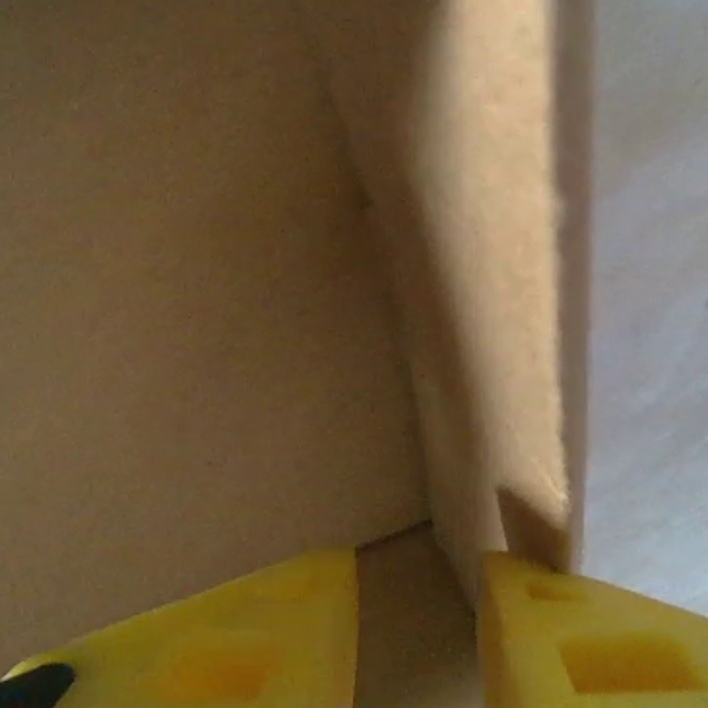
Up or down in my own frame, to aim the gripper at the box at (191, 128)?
up

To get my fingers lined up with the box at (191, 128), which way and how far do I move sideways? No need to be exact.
left by 3 cm

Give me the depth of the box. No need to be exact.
approx. 9 cm

